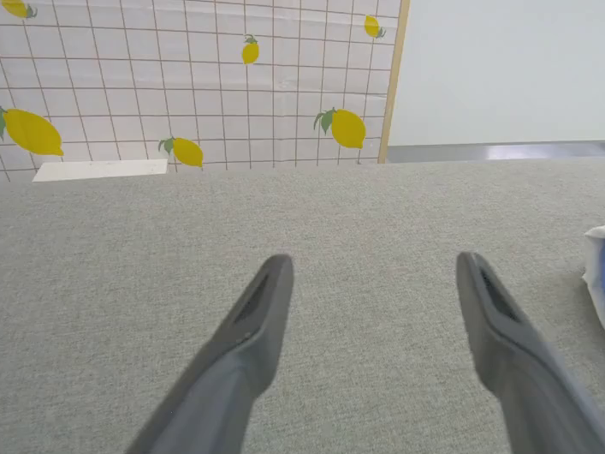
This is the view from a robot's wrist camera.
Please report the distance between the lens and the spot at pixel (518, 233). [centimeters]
~31.8 cm.
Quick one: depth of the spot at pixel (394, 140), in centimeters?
~117.7 cm.
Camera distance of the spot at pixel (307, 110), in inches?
~35.2 in.
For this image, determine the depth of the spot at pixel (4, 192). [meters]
~0.360 m.
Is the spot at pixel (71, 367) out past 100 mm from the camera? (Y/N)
Y.
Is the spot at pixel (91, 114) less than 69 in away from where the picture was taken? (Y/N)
Y.
